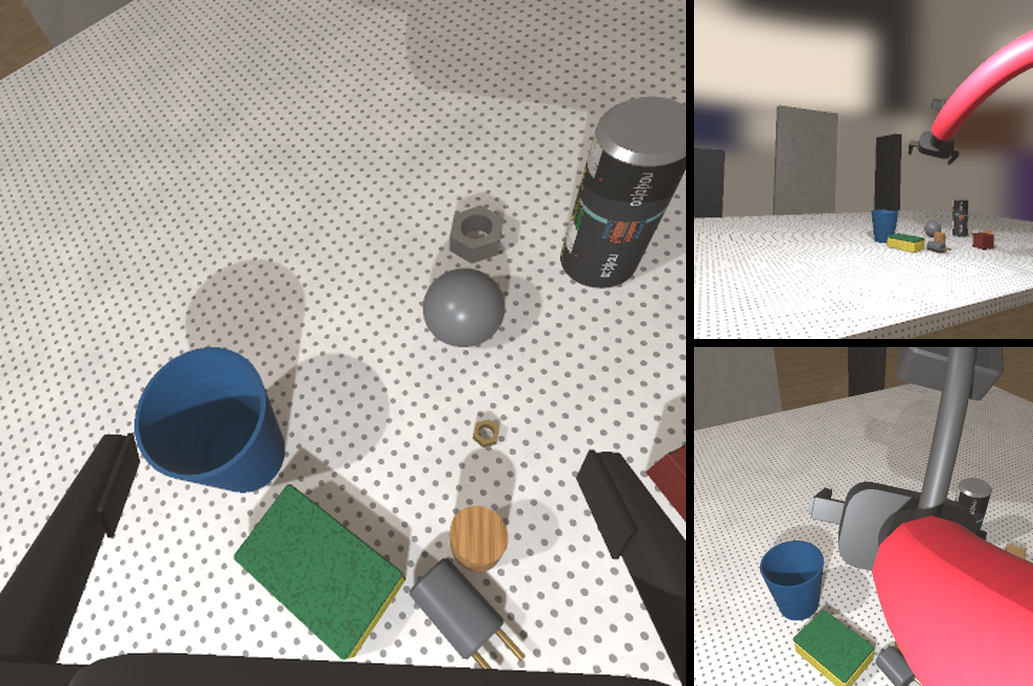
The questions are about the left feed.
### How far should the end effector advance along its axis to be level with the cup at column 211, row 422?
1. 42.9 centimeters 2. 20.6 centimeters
2.

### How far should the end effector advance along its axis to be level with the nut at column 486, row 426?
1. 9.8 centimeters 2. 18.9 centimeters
2.

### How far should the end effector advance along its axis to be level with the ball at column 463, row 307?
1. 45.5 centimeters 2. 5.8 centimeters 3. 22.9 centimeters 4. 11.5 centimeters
3.

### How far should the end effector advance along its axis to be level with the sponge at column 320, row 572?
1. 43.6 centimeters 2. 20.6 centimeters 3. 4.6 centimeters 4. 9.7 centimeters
4.

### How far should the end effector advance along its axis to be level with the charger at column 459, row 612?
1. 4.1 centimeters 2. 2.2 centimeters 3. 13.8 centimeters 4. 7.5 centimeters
4.

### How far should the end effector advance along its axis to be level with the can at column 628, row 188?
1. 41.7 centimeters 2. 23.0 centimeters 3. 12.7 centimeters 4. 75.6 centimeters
2.

